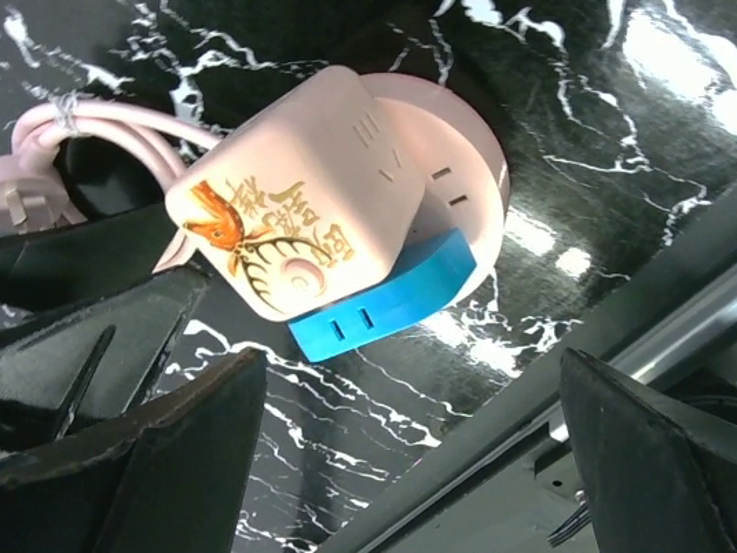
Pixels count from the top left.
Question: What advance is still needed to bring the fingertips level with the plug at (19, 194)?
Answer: Close to 11.4 cm.

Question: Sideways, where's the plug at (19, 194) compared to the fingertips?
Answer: 18.4 cm to the left, approximately.

